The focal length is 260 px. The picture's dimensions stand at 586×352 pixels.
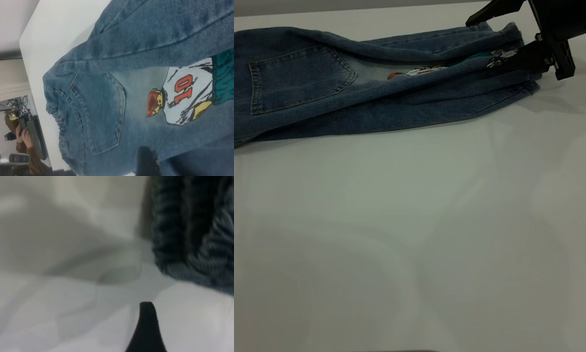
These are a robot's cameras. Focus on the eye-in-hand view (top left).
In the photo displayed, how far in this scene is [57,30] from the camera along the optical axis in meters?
0.455

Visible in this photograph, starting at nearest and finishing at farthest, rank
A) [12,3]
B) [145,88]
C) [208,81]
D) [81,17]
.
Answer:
[208,81] < [145,88] < [81,17] < [12,3]

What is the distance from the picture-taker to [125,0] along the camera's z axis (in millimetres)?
243

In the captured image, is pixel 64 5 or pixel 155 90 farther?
pixel 64 5

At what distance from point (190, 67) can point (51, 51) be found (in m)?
0.385

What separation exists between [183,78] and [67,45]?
0.282 m

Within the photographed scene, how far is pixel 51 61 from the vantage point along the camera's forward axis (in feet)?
1.773

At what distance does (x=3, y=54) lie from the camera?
84.2 centimetres

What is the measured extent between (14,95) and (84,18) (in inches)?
21.77

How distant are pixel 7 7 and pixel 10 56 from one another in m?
0.369

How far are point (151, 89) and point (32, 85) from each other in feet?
2.063

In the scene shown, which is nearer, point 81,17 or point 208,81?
point 208,81

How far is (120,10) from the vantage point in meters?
0.253

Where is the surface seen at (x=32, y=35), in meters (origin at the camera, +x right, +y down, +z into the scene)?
(-0.205, -0.126, 0.627)

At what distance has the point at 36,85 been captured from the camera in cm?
72.7

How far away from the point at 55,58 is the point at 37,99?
0.302 m

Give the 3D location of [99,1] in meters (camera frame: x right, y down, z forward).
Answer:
(-0.020, -0.100, 0.303)

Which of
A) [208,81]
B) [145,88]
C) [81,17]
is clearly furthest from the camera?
[81,17]

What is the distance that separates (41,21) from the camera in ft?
1.740

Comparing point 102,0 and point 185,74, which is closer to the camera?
point 185,74

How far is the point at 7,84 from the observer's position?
0.804 meters

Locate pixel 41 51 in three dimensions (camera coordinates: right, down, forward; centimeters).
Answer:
(-17.1, -8.2, 58.9)

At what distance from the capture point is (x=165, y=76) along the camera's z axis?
213 millimetres
